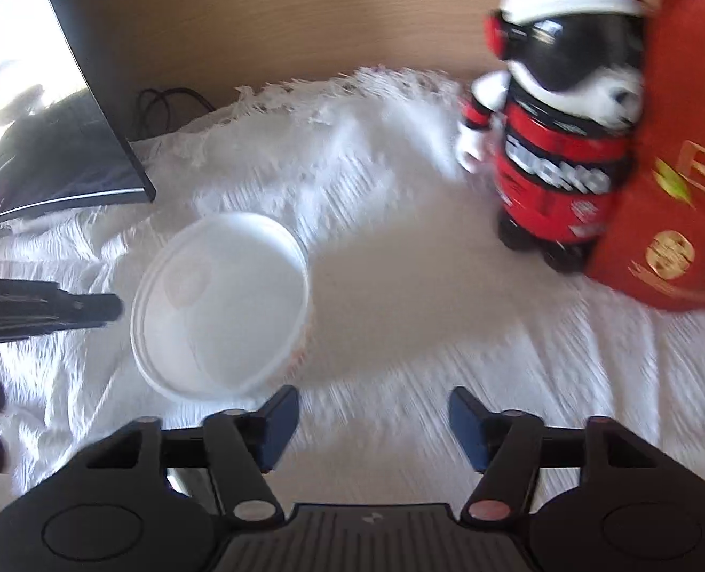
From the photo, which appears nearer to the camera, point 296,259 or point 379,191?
point 296,259

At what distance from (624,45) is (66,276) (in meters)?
0.51

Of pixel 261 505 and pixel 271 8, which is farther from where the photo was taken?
pixel 271 8

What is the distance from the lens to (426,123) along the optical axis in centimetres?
31.3

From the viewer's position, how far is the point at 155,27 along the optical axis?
1.002ft

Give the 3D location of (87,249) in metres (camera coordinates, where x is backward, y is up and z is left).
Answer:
(-0.363, 0.041, 0.288)

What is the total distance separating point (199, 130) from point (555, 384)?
38.6cm

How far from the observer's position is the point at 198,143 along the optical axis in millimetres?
342

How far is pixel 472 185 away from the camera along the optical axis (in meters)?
0.33

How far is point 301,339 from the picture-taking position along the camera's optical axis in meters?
0.24

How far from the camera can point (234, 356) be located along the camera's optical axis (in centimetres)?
32.4

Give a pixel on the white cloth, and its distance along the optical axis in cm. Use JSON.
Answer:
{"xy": [421, 271], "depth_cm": 31.7}

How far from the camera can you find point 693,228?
17.6 cm

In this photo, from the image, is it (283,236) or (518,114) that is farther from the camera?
(283,236)

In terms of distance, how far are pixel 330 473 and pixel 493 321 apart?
16.6 centimetres

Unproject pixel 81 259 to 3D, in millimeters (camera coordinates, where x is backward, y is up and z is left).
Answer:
(-371, 32, 303)

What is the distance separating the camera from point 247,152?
351 millimetres

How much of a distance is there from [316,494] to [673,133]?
1.035 feet
